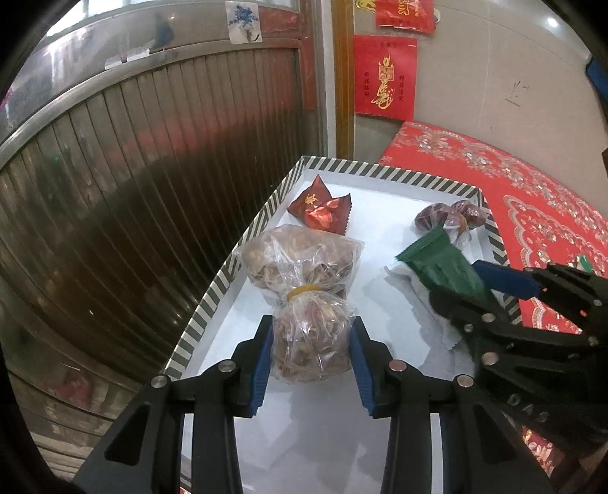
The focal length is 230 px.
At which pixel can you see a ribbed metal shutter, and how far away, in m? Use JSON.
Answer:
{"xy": [133, 189], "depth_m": 0.208}

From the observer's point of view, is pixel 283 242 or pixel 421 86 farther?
pixel 421 86

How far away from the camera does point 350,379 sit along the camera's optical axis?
0.14 m

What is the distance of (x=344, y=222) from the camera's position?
209 mm

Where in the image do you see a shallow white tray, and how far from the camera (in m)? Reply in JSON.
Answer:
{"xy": [213, 288], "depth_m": 0.149}

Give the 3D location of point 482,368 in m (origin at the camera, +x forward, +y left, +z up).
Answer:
(0.063, -0.065, -0.040)

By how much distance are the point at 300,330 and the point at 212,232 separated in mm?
312

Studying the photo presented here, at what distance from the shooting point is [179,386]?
66 mm

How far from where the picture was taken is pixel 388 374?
0.235ft

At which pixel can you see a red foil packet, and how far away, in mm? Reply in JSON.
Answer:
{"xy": [321, 209], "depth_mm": 204}

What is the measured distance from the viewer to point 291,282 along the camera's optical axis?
0.412ft

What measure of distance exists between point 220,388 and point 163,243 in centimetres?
28.1

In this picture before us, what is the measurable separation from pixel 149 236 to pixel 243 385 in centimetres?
27.1

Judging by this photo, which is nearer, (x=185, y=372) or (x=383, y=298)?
(x=185, y=372)

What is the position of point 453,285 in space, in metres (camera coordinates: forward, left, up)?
(0.136, -0.097, -0.016)

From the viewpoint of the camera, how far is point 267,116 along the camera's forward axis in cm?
37.3

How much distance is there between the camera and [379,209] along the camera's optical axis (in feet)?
0.80

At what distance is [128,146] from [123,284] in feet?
0.55

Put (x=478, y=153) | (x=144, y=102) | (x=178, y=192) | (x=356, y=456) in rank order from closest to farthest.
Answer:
(x=356, y=456)
(x=144, y=102)
(x=178, y=192)
(x=478, y=153)

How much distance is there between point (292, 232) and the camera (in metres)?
0.14
